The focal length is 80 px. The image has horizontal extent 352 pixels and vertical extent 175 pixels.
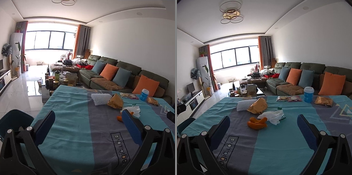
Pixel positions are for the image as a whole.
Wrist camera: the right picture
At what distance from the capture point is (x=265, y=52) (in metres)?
3.807

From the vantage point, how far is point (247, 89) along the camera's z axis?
4.266 ft

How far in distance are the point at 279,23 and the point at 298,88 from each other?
2424mm

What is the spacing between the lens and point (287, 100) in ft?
1.489

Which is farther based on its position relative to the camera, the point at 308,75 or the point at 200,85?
the point at 200,85

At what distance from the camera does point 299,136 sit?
0.689 feet

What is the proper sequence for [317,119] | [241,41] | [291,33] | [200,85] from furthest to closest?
1. [241,41]
2. [200,85]
3. [291,33]
4. [317,119]

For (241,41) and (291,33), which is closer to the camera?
(291,33)

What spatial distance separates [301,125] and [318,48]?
205.1 centimetres

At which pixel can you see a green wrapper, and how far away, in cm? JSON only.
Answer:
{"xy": [283, 116], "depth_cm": 30.9}

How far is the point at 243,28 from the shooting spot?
253.6 centimetres

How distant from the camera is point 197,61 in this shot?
2590 millimetres

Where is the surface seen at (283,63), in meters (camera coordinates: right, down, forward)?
(0.674, -0.841, 2.743)

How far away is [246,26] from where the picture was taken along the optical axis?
2.408m

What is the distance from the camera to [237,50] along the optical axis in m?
4.712

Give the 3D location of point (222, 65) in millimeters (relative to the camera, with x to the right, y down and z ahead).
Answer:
(-2617, -1455, 4616)

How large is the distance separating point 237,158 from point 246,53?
17.929ft

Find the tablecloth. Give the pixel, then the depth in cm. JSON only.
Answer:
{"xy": [230, 146], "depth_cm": 18.8}
